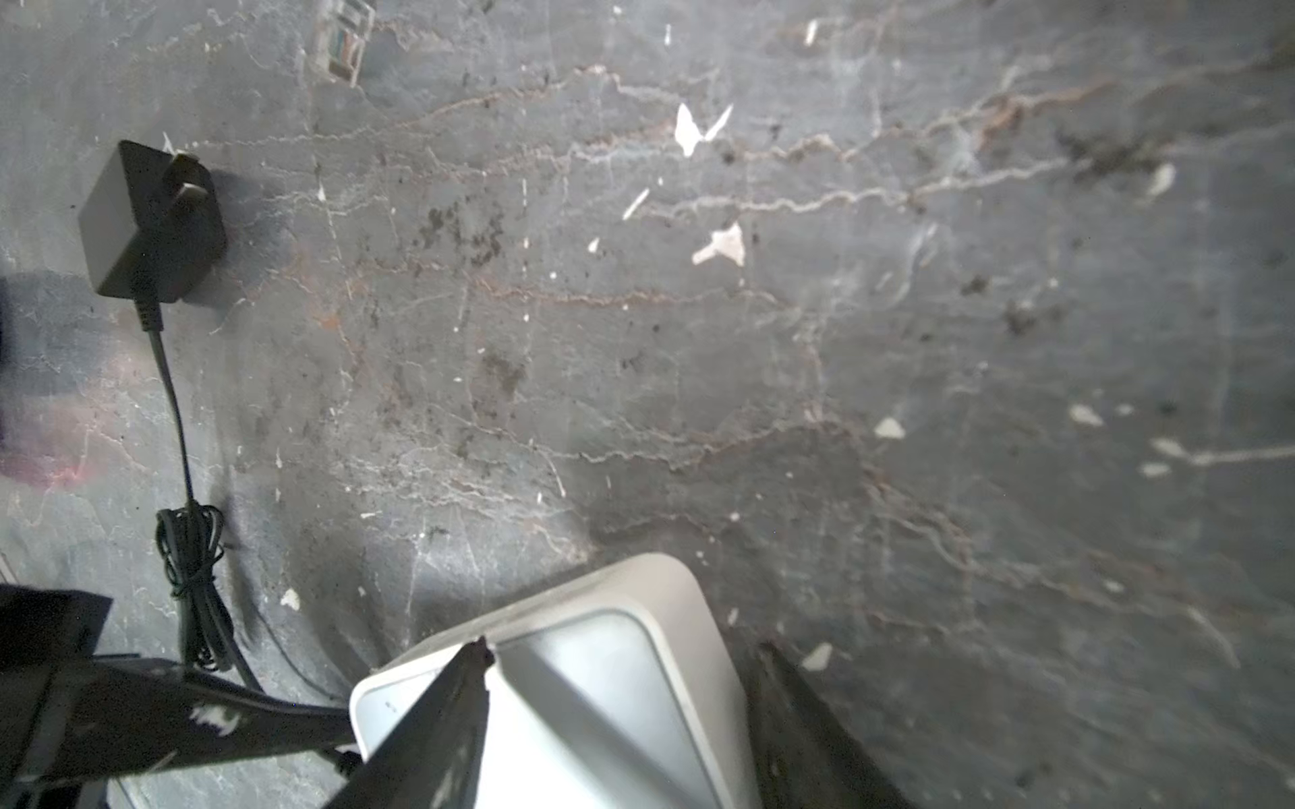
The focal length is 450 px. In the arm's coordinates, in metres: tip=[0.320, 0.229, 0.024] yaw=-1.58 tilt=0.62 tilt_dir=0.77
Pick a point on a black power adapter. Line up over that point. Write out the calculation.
Black power adapter: pixel (150, 218)
Where the gripper would land: (616, 664)
Offset right in the image: about -0.190 m
Offset up in the image: about 0.113 m
Image right, in the arm's axes = (cos(yaw), sin(yaw)) = (cos(-1.58), sin(-1.58)) = (-0.009, -1.000)
Image up, in the arm's axes = (-sin(yaw), cos(yaw)) = (1.000, -0.009)
Move = offset right * image right + offset up * image up = -0.190 * (-0.009, -1.000) + 0.113 * (1.000, -0.009) = (0.115, 0.189) m
Goal = tip + move = (0.320, 0.229) + (0.115, 0.189) = (0.435, 0.418) m
Distance to move = sqrt(0.115^2 + 0.189^2) = 0.221 m
Lined up before moving (within 0.02 m)? 0.221 >= 0.02, so no
